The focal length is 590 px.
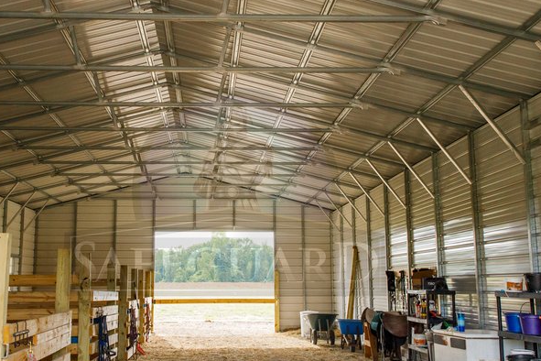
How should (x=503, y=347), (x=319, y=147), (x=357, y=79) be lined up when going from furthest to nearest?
(x=319, y=147)
(x=357, y=79)
(x=503, y=347)

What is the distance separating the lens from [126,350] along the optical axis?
13.0m

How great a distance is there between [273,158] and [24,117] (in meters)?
7.05

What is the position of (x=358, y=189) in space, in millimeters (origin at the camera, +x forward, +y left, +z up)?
(17956, -2607, -268)

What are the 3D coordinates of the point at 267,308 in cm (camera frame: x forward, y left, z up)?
(3384, 19, -735)

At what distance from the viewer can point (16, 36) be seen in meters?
8.46

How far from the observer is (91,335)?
950 centimetres

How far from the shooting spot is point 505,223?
9.89 m

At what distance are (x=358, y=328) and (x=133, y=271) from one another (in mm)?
6102

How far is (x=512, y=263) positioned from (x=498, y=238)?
0.57 metres

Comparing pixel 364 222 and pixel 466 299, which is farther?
pixel 364 222

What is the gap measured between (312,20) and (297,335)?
46.6ft

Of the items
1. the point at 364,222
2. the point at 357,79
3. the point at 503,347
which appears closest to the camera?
the point at 503,347

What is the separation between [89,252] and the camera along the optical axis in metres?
20.1

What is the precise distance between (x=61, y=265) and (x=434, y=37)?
19.2 feet

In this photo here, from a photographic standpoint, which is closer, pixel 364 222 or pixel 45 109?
pixel 45 109

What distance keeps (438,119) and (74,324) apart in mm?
7288

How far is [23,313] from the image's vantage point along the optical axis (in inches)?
299

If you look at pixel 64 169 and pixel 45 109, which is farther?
pixel 64 169

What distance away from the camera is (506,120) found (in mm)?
9884

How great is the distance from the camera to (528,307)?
29.7 ft

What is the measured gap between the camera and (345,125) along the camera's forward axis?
41.8ft

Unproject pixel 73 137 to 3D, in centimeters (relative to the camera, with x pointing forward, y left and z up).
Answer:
(1443, 492, 106)
